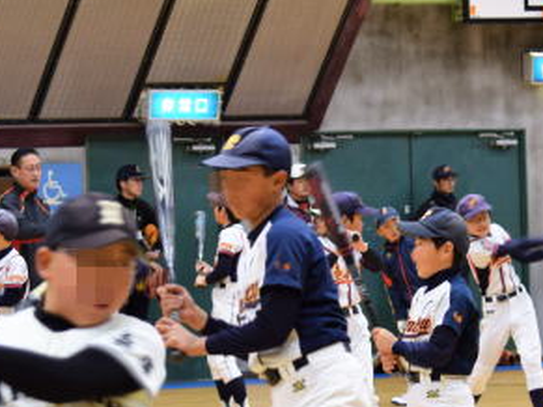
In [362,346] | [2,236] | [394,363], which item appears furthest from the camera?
[2,236]

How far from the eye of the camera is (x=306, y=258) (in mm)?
8821

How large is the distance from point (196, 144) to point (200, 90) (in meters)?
0.78

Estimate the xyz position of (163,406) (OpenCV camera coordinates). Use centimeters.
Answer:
(-130, 244, 2645)

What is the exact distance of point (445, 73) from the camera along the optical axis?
1231 inches

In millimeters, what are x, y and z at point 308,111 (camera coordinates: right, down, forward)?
(520, -1283, 30513)

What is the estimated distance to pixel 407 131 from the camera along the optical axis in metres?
31.0

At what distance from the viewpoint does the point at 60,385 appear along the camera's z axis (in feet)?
17.8

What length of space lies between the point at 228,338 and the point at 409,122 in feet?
74.3

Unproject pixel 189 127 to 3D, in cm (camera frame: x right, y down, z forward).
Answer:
(-110, -102, 2966)

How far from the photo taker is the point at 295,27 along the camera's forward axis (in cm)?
2940

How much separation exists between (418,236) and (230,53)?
17.6m

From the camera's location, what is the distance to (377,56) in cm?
3100

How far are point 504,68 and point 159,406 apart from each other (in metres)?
8.26

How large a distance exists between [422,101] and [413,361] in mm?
20130

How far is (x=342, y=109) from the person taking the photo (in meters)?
30.8

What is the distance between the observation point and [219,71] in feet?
97.0

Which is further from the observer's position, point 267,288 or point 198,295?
point 198,295

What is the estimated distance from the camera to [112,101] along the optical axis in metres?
29.3

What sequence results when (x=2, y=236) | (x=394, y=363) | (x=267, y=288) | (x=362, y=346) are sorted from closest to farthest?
1. (x=267, y=288)
2. (x=394, y=363)
3. (x=362, y=346)
4. (x=2, y=236)

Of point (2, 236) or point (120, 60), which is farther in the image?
point (120, 60)

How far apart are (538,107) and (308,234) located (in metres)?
23.3

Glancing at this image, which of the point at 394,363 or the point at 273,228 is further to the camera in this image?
the point at 394,363
